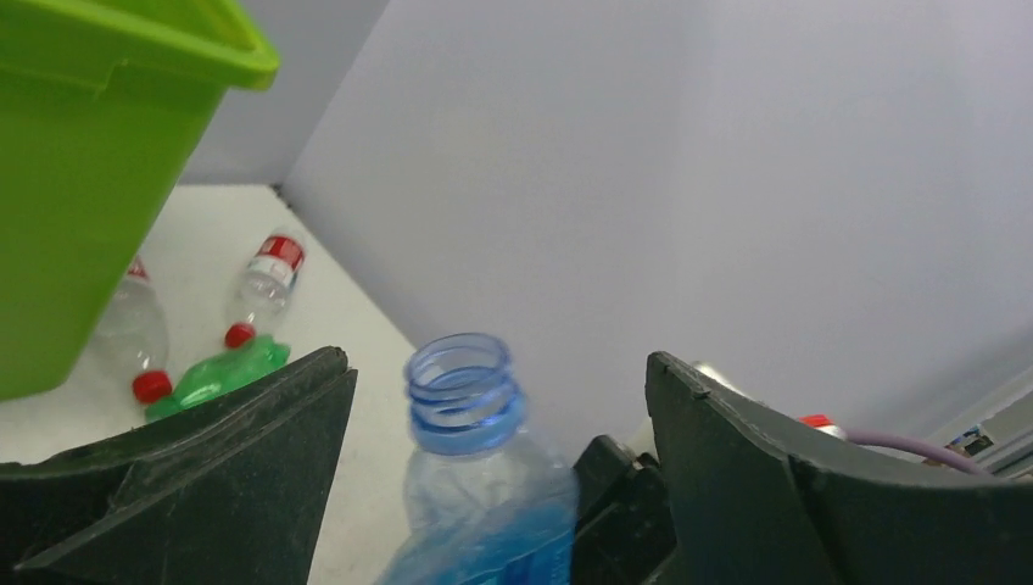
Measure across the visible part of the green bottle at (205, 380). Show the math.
True size ≈ 15.1 cm
Edges: (149, 405), (286, 345)
Apparent size = √((286 - 149)² + (405 - 345)²) = 150 px
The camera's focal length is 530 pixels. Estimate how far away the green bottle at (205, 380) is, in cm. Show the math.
Distance from the camera = focal length × true size / apparent size = 530 × 15.1 / 150 = 53.4 cm
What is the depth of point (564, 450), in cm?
88.2
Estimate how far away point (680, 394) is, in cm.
11.6
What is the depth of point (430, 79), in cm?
83.2
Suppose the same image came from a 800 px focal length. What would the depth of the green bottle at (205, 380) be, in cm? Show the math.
Distance from the camera = focal length × true size / apparent size = 800 × 15.1 / 150 = 80.5 cm
